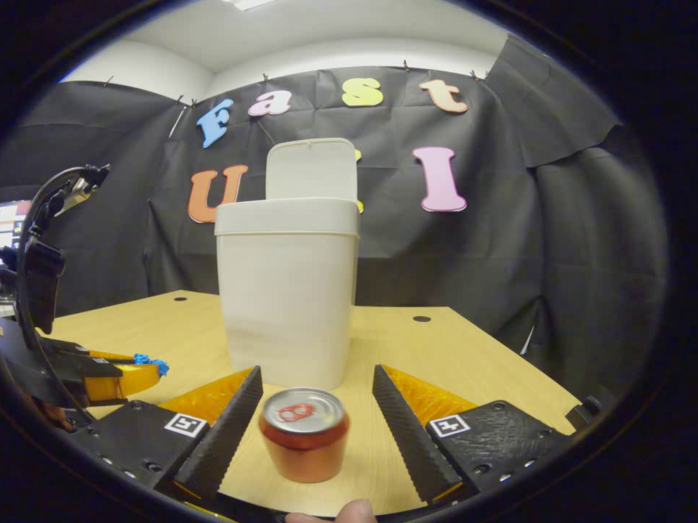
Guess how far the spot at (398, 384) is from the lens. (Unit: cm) ~11.5cm
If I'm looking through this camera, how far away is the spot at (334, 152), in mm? ~431mm
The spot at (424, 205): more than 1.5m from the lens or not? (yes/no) no
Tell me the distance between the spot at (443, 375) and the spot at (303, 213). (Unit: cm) ~36.4cm
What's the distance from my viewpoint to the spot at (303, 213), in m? ~0.266m
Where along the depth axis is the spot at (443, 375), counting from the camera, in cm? ~32.8cm
